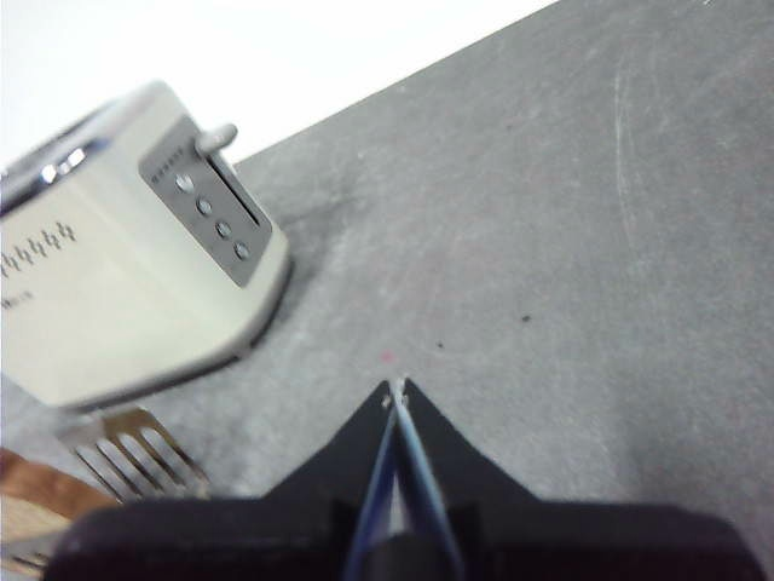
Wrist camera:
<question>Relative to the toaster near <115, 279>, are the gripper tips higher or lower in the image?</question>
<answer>lower</answer>
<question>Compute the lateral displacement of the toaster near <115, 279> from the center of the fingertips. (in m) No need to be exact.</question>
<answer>0.18 m to the left</answer>
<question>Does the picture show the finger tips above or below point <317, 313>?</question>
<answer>below</answer>
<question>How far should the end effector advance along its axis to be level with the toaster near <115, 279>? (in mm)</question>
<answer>about 232 mm</answer>
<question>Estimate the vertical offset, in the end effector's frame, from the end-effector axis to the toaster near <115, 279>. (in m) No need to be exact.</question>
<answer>0.05 m down</answer>
